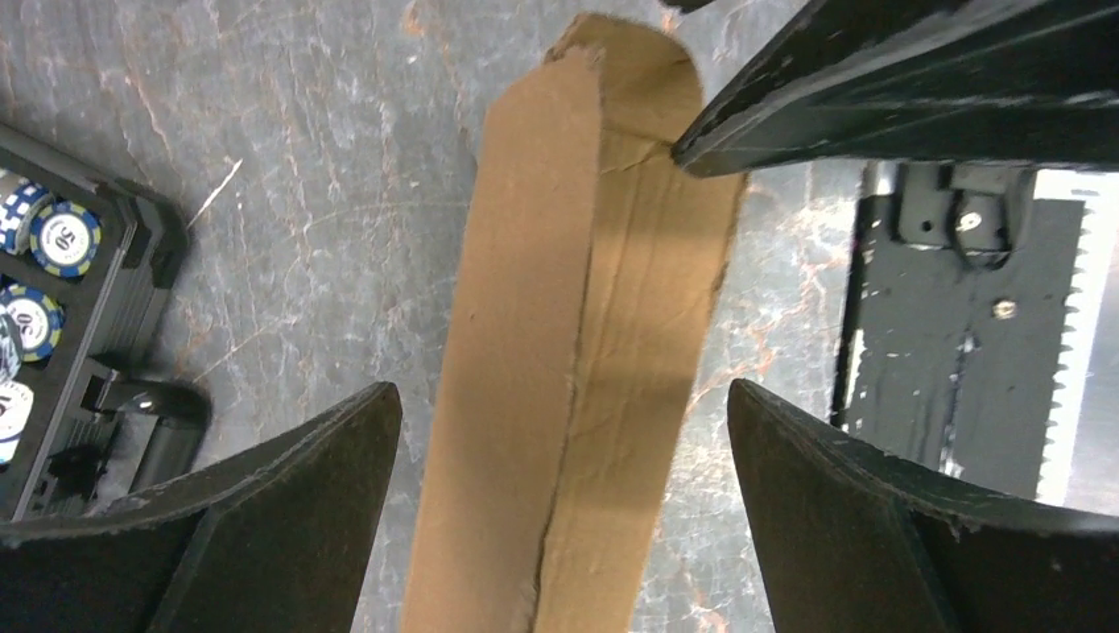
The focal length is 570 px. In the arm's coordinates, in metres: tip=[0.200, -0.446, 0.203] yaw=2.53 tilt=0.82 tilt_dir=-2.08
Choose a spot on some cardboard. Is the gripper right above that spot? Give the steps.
Cardboard: at (631, 240)
Going straight down, the gripper lands at: (561, 389)
Error right in the picture: about 0.018 m
Error up in the picture: about 0.038 m
Picture right, in the arm's axes = (cos(yaw), sin(yaw)) = (cos(2.53), sin(2.53)) = (-0.819, 0.574)
Picture up, in the arm's axes = (-sin(yaw), cos(yaw)) = (-0.574, -0.819)
Move = error right * picture right + error up * picture up = 0.018 * (-0.819, 0.574) + 0.038 * (-0.574, -0.819) = (-0.037, -0.021) m
Goal = tip + move = (0.200, -0.446) + (-0.037, -0.021) = (0.163, -0.467) m
Distance to move = sqrt((-0.037)^2 + (-0.021)^2) = 0.043 m
Lined up (within 0.02 m)? 0.043 >= 0.02, so no
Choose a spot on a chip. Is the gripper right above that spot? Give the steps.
Chip: at (63, 224)
Going straight down, the gripper lands at: (561, 389)
Error right in the picture: about -0.285 m
Error up in the picture: about 0.060 m
Picture right, in the arm's axes = (cos(yaw), sin(yaw)) = (cos(2.53), sin(2.53)) = (-0.819, 0.574)
Picture up, in the arm's axes = (-sin(yaw), cos(yaw)) = (-0.574, -0.819)
Move = error right * picture right + error up * picture up = -0.285 * (-0.819, 0.574) + 0.060 * (-0.574, -0.819) = (0.199, -0.213) m
Goal = tip + move = (0.200, -0.446) + (0.199, -0.213) = (0.399, -0.659) m
Distance to move = sqrt(0.199^2 + (-0.213)^2) = 0.291 m
Lined up (within 0.02 m)? 0.291 >= 0.02, so no
